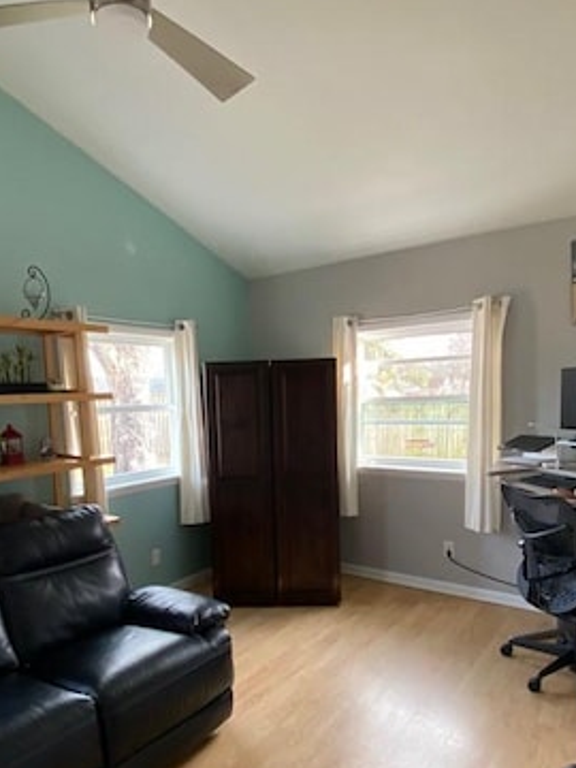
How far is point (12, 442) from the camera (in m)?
2.946
